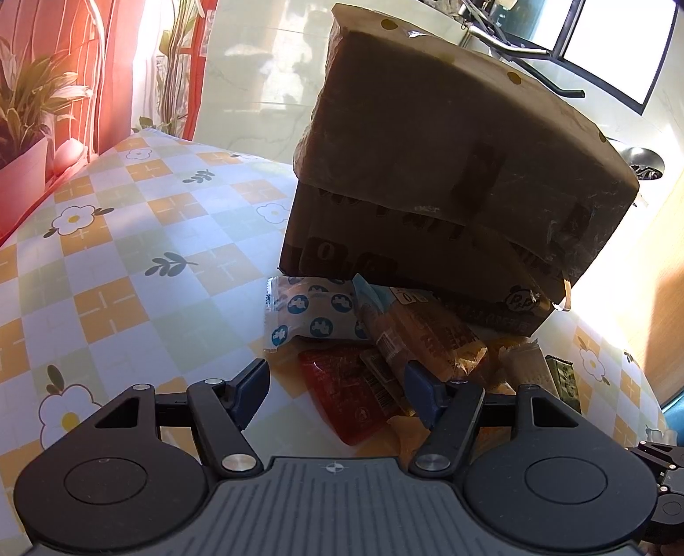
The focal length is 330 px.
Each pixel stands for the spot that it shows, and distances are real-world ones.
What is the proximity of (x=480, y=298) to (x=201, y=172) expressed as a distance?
0.37 metres

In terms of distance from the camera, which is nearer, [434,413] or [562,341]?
[434,413]

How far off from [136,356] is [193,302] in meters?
0.07

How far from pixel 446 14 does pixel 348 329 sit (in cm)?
159.4

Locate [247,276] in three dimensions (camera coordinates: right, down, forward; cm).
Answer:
(-8.4, -0.2, 28.6)

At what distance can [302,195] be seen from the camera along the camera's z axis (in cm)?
24.1

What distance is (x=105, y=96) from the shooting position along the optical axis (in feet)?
1.29

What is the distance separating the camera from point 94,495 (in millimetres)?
38

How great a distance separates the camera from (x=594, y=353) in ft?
1.18

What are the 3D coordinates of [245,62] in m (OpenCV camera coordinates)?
(-0.337, -0.768, 0.953)

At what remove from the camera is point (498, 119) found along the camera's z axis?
0.609 ft

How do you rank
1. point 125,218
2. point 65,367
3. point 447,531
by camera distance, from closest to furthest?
point 447,531
point 65,367
point 125,218

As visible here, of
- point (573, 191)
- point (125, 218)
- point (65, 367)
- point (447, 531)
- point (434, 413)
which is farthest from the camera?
point (125, 218)

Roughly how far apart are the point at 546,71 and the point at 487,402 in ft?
4.89

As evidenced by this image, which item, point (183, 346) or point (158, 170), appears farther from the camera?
point (158, 170)

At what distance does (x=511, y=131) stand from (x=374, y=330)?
0.565ft

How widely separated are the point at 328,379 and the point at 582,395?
1.013ft

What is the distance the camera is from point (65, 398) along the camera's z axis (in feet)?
0.49

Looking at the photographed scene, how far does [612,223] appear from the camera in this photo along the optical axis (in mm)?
229

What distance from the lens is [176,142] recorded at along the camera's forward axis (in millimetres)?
454

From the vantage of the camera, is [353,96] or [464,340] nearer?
[353,96]

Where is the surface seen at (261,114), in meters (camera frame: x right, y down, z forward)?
(-0.310, -0.638, 1.145)

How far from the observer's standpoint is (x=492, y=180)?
0.22 metres
